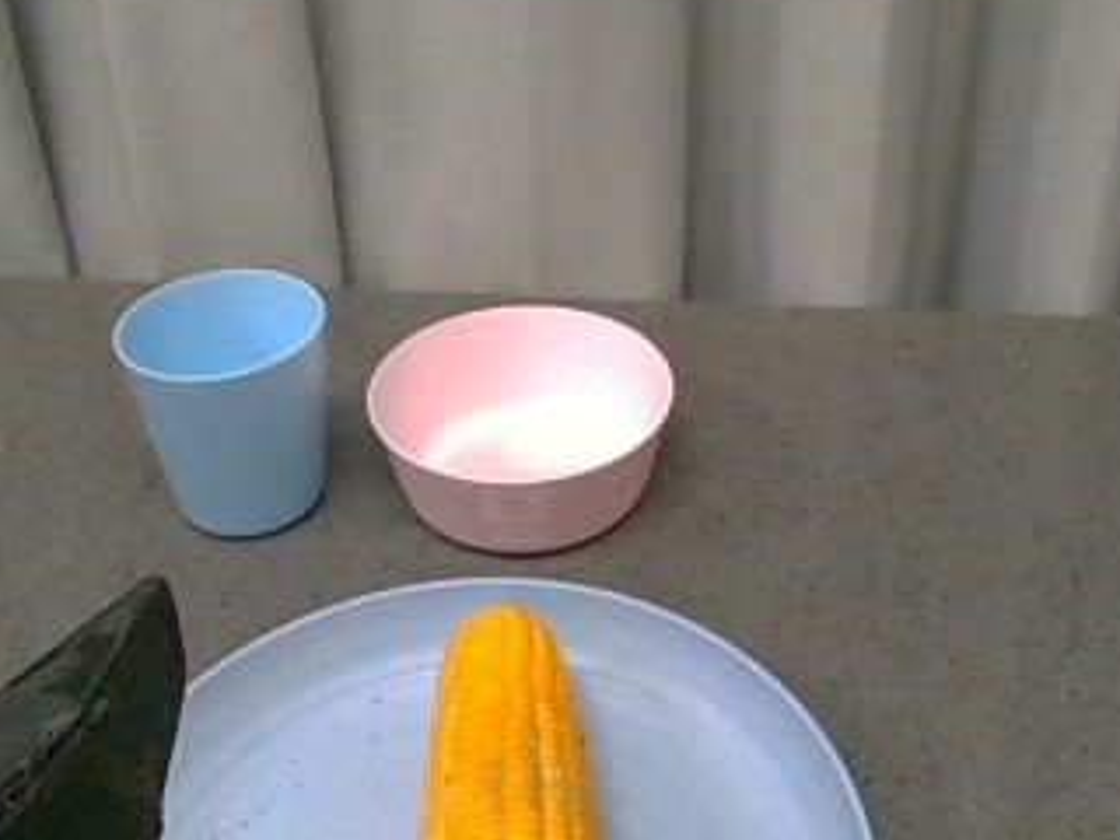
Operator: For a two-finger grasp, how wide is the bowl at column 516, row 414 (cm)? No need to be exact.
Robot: 11 centimeters.
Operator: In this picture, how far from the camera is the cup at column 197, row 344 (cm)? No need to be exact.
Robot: 56 centimeters.
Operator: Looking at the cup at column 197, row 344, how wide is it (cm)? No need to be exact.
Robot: 7 centimeters.
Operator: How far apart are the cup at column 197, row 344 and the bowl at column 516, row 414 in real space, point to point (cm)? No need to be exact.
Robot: 14 centimeters.
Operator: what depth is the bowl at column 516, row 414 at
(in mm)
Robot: 605 millimeters.
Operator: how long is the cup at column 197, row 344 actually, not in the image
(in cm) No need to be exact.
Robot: 10 centimeters.
